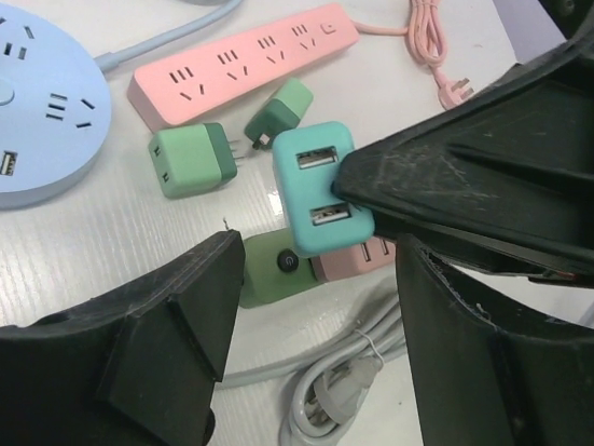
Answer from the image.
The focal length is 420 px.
- Which way should the round blue socket hub near (46, 107) slide to get closer to the centre of the photo, right or left?
- right
- Would pulling the round blue socket hub near (46, 107) toward the teal block-shaped charger plug near (192, 158) mean dragging it to the right in the image?
- yes
- Is the teal block-shaped charger plug near (192, 158) lost if only the left half of the frame is kept?
- no
